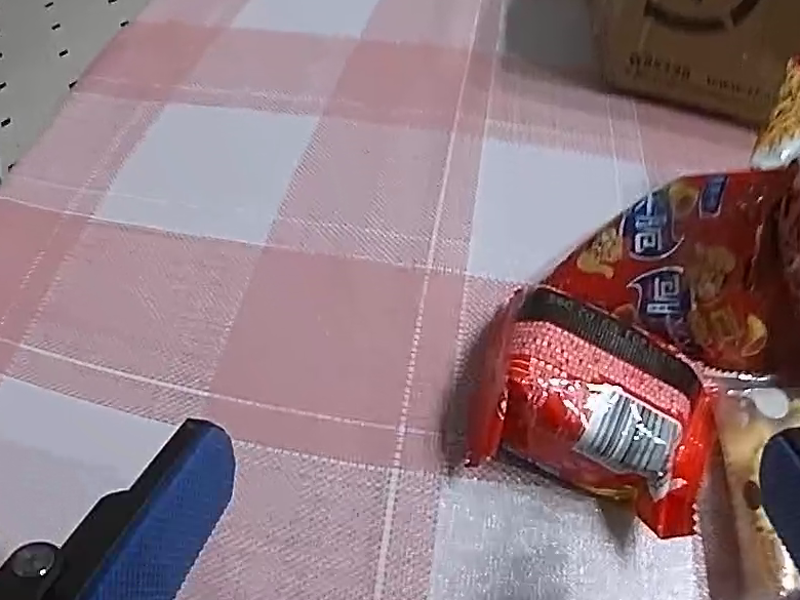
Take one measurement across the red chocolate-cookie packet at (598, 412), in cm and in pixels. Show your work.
True size ≈ 5.5 cm
Edge pixels: (571, 485), (631, 325)
Size in pixels = √((631 - 571)² + (485 - 325)²) = 171 px
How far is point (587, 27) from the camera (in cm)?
43.0
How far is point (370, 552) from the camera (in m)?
0.172
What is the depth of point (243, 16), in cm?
39.0
